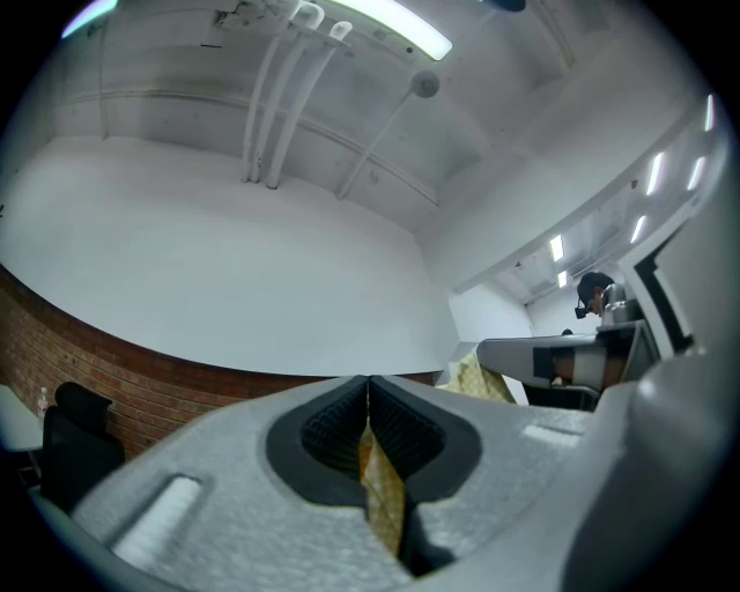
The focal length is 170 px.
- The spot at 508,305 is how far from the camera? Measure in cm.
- Around 348.6 centimetres.
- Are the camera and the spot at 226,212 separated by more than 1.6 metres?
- no
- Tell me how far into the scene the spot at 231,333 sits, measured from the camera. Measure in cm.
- Roughly 69.8 centimetres.
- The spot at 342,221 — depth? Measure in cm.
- Roughly 150.7 centimetres from the viewpoint.
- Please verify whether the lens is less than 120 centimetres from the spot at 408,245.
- no
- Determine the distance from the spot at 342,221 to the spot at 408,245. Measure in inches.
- Somewhere around 33.0 inches.
